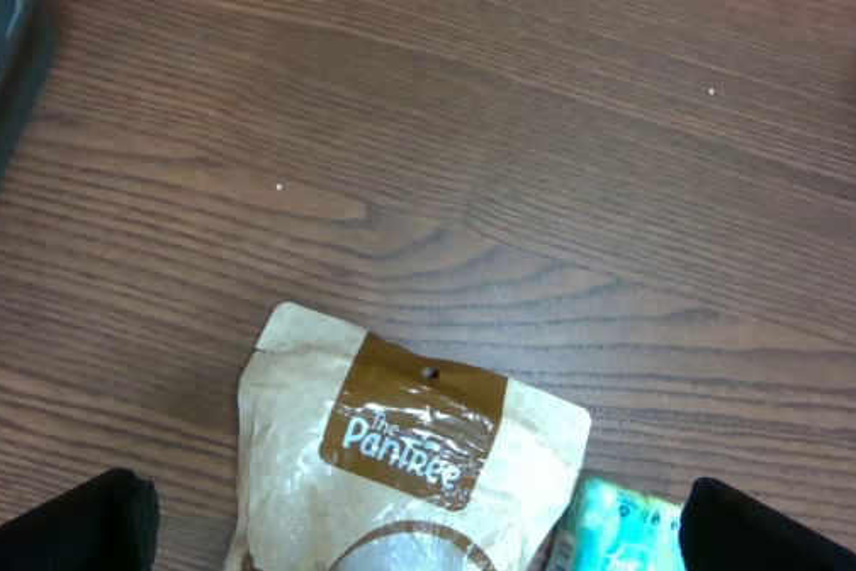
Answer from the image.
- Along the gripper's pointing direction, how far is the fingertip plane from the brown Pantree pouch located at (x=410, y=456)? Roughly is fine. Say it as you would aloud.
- one hundred eight millimetres
